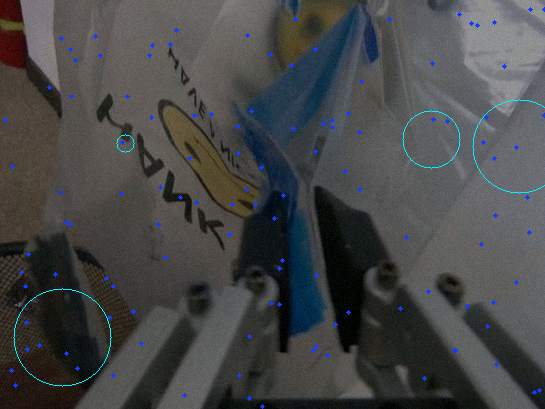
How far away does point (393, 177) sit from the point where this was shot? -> about 282 mm
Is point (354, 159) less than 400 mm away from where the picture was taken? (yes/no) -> yes
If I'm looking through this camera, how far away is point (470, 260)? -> about 288 mm
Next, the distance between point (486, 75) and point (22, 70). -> about 1046 mm
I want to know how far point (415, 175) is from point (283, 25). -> about 173 mm
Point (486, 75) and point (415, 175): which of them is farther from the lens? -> point (415, 175)
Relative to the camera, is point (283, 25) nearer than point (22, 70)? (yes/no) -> yes
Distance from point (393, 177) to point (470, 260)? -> about 103 mm
